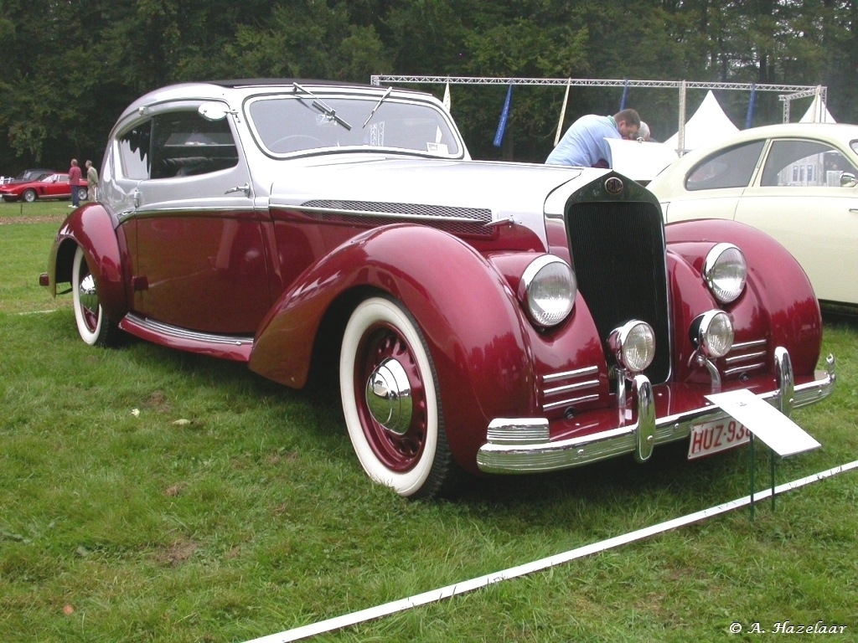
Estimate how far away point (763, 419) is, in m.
2.867
